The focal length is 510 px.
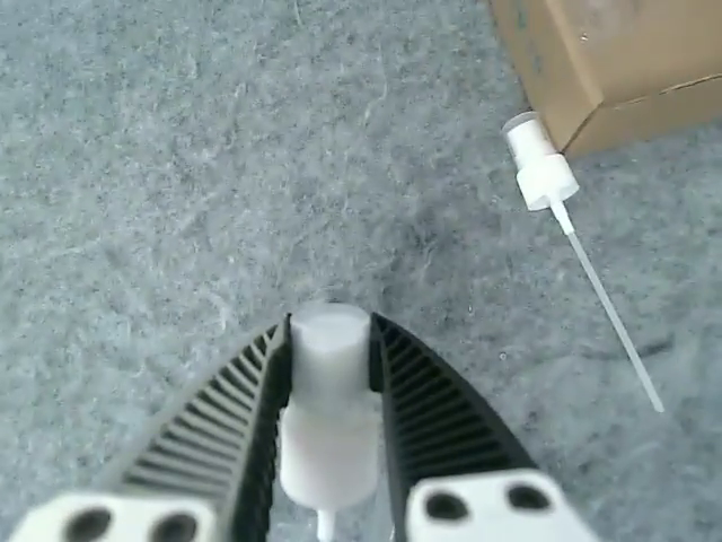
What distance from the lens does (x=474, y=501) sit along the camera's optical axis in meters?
0.075

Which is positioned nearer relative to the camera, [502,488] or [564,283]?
[502,488]

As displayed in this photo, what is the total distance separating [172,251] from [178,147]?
0.057 m

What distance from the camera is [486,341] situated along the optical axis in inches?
9.26

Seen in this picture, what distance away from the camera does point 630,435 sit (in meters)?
0.222

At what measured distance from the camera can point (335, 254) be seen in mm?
251

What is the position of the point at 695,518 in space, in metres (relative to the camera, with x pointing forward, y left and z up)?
(0.214, -0.142, -0.103)

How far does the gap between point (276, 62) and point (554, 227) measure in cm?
17.0

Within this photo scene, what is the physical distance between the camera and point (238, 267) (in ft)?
0.833

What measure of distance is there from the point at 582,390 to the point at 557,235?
72 millimetres

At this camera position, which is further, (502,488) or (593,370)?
(593,370)

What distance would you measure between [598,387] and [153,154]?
0.815 ft

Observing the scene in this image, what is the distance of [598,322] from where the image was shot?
233mm

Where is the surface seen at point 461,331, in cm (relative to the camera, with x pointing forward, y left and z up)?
(23.7, -4.7, -2.6)

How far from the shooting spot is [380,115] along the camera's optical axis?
265 millimetres

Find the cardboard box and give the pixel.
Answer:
(609, 58)

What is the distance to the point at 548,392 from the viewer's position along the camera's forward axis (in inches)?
8.98
